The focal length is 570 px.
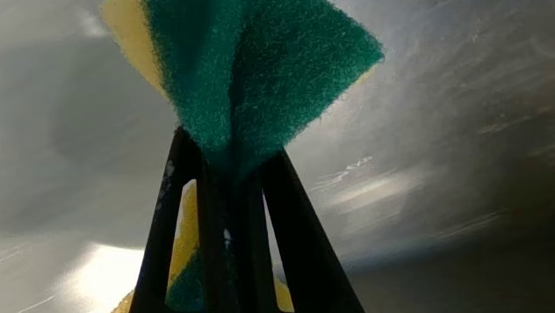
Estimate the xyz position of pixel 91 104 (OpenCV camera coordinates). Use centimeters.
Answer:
(-5.5, -1.6, 16.3)

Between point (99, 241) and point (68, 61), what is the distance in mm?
57

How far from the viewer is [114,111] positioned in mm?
167

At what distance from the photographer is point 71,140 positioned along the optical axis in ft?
0.533

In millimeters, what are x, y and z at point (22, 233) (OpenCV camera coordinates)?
(-77, 23, 162)

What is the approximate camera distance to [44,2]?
150 millimetres

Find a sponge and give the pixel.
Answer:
[239, 60]

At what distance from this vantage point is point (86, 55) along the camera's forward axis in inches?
6.26

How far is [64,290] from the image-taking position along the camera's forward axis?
17.2 centimetres

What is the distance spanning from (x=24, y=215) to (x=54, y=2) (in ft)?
0.208

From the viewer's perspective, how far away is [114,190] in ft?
0.565

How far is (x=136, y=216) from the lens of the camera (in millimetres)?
178

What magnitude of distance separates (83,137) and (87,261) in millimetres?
40

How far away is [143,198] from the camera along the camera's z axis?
178mm
